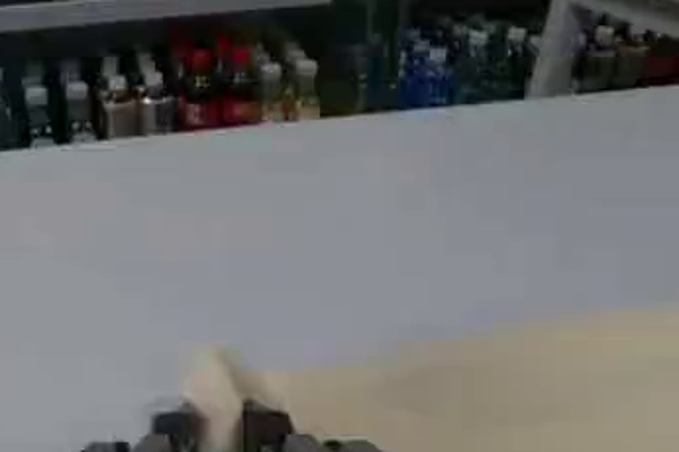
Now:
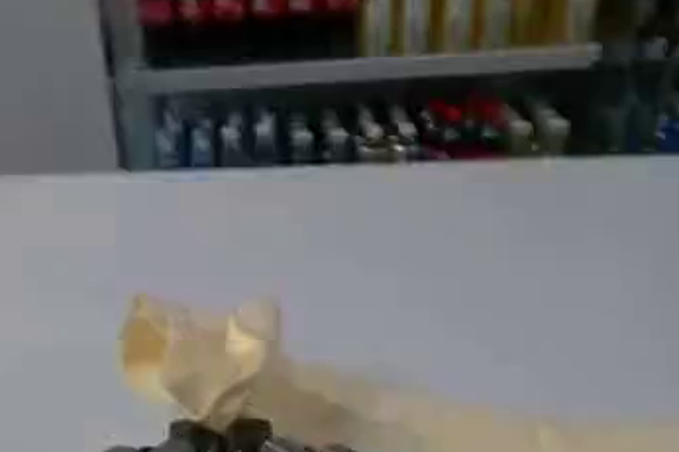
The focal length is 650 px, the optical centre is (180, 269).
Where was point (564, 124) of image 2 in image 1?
[311, 65]
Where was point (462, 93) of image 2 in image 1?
[207, 33]
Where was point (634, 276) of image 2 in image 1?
[367, 312]
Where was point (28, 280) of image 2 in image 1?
out of view
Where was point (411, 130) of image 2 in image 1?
[158, 81]
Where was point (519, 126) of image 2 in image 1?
[270, 70]
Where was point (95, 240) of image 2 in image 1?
out of view
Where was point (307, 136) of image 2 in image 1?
[42, 93]
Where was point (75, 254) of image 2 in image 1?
out of view
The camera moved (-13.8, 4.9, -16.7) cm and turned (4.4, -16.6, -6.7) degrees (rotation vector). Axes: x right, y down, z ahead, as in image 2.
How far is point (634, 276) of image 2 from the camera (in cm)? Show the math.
Same point in image 1: (367, 312)
Lens distortion: small
Without the rotation = (367, 312) rotated by (-4.4, 16.6, 6.7) degrees = (588, 409)
Disparity in y = 409 - 276 = 133 px
Pixels from centre = 409 - 269 = 140 px
Depth = (focal length * move down - pixels from centre * move ahead) / disparity = (650 * 4.9 - 140 * (-16.7)) / 133 = (3185 - (-2338)) / 133 = 5523 / 133 = 41.5 cm
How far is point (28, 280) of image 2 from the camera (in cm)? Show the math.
Same point in image 1: out of view, so can't triangulate
Depth by eye ≈ 48.4 cm
